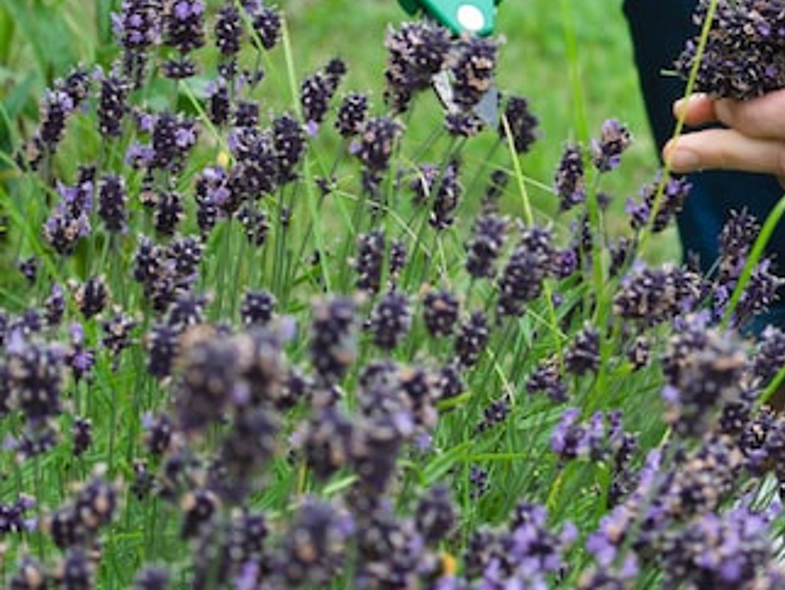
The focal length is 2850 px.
Taking depth into account, the purple flower at (525, 271) and the spot at (154, 30) are 22.2 centimetres apart.
The camera sees the purple flower at (525, 271) at a depth of 98.6 centimetres.
The range from the camera to the spot at (154, 30) is 112.4 centimetres.
The real-world distance between the spot at (425, 62) and the spot at (259, 310) is approximately 12.0 centimetres.
In this image, the depth of the spot at (259, 310) is roughly 98.4 centimetres.
In this image, the depth of the spot at (425, 62) is roughly 104.3 centimetres.
The camera is separated from the spot at (286, 130) by 107.4 centimetres.
